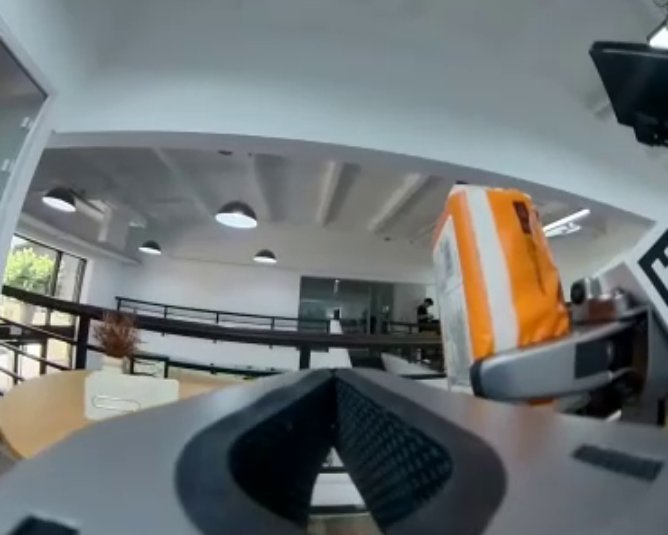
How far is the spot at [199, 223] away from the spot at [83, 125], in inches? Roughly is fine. It comes to 177 inches.
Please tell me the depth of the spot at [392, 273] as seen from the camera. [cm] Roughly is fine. Around 608 centimeters.
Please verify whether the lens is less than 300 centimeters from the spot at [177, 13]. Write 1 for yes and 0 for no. 1
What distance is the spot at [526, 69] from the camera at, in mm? It's about 1877 millimeters away.
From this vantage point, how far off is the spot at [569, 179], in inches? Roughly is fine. It's roughly 68 inches from the lens.
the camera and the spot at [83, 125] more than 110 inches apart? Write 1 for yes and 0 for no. 0
